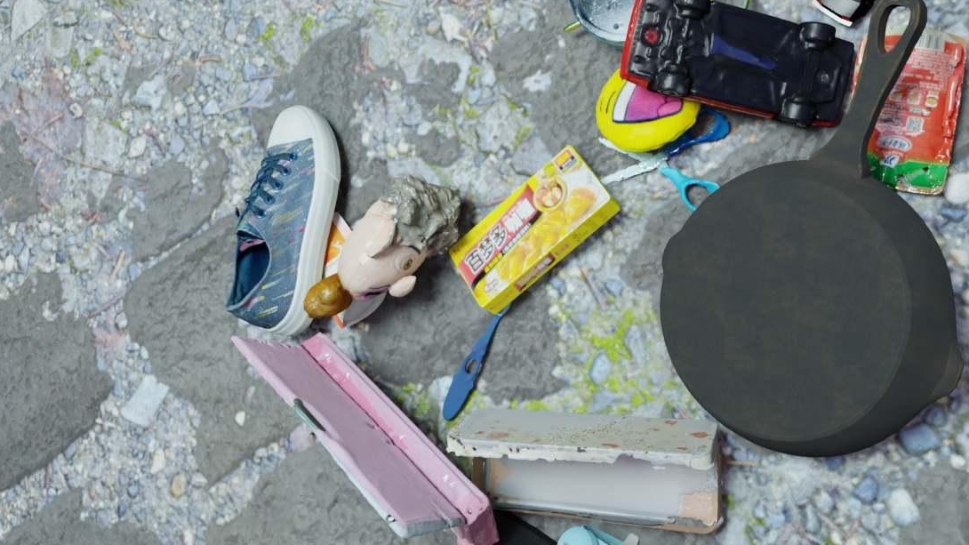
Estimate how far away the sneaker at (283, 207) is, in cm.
79.0
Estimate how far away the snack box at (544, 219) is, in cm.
73.5
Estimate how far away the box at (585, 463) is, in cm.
67.6
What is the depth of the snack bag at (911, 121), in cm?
65.0
